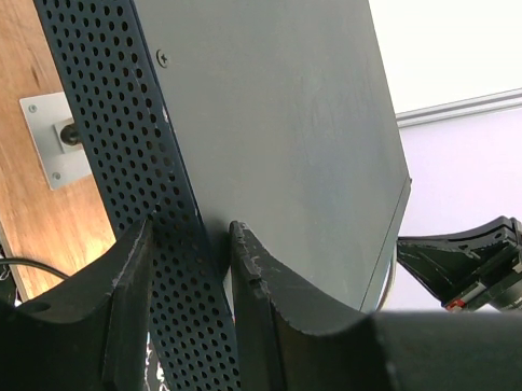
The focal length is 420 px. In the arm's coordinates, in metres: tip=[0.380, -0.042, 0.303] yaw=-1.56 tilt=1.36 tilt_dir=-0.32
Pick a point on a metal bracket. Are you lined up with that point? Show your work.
Metal bracket: pixel (57, 135)
Spot straight below the gripper: left of the picture
Gap right in the picture ~ 0.148 m
Gap up in the picture ~ 0.156 m
Picture right, in the arm's axes = (cos(yaw), sin(yaw)) = (cos(-1.56), sin(-1.56)) = (0.011, -1.000)
Picture up, in the arm's axes = (-sin(yaw), cos(yaw)) = (1.000, 0.011)
Move = gap right * picture right + gap up * picture up = 0.148 * (0.011, -1.000) + 0.156 * (1.000, 0.011) = (0.158, -0.146) m
New position = tip + move = (0.380, -0.042) + (0.158, -0.146) = (0.538, -0.188) m
Distance to move = sqrt(0.158**2 + (-0.146)**2) = 0.215 m
Lined up (within 0.02 m)? 0.215 >= 0.02, so no
